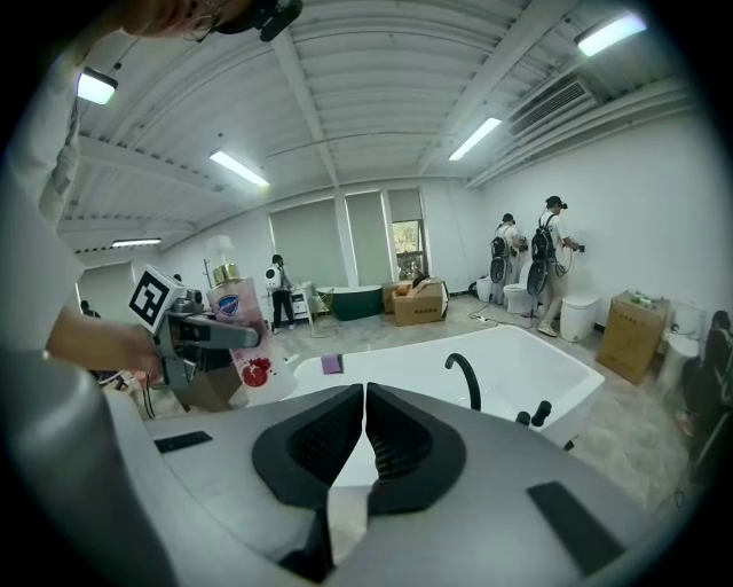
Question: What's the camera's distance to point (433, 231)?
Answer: 367 cm

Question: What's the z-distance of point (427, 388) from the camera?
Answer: 100 cm

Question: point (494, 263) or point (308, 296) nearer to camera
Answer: point (494, 263)

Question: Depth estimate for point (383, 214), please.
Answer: 363 cm

